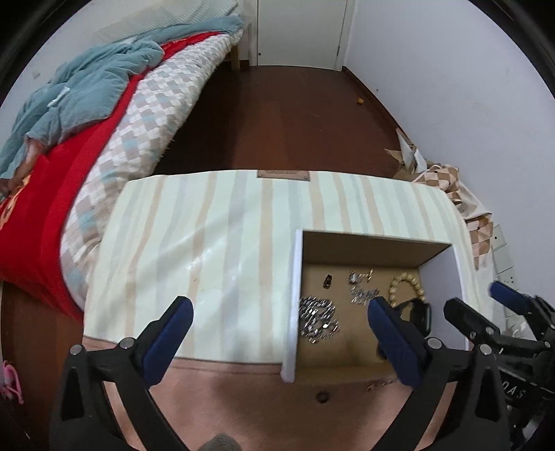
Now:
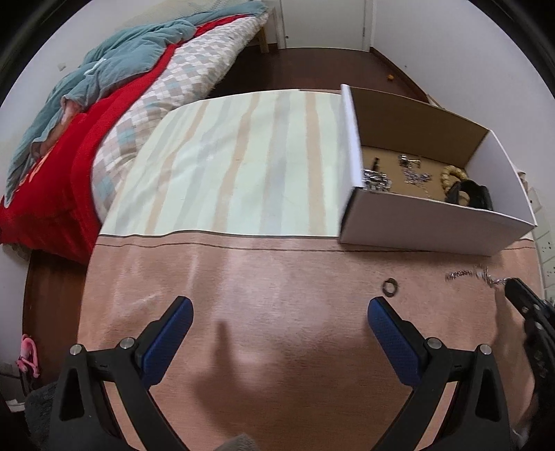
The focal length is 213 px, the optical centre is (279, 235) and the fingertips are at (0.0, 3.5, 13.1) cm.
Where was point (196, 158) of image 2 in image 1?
[156, 272]
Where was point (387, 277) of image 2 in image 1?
[320, 391]
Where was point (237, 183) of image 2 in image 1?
[196, 313]
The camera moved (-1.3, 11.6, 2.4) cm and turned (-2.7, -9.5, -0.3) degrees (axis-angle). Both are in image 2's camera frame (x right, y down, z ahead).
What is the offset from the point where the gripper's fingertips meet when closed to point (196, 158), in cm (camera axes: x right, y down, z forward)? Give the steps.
In image 1: (156, 272)
Lens distortion: too large to triangulate
Depth: about 21.2 cm
Right of the camera: about -9.1 cm
Down from the camera: about -8.6 cm
Offset = (right, down, depth) - fingertips = (-9.1, -8.6, 21.2) - (0.0, 3.5, 13.1) = (-9.1, -12.1, 8.1) cm
Between the fingers? no
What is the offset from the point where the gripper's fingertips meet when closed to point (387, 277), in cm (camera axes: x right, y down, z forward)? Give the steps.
In image 1: (320, 391)
Lens distortion: too large to triangulate
Depth: about 14.3 cm
Right of the camera: about 8.1 cm
Down from the camera: about 3.2 cm
Offset = (right, down, depth) - fingertips = (8.1, 3.2, 14.3) - (0.0, 3.5, 13.1) = (8.1, -0.3, 1.2) cm
Between the fingers? no
